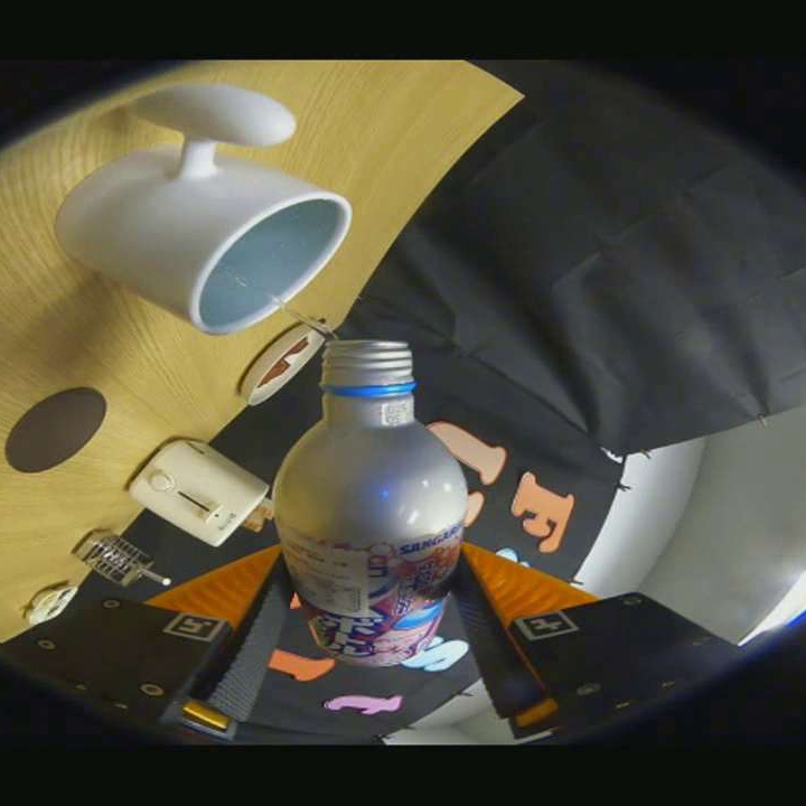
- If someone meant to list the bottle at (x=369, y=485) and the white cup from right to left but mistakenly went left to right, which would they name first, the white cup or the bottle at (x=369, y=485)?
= the white cup
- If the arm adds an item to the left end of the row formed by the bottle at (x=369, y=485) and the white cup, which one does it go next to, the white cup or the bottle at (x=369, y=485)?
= the white cup
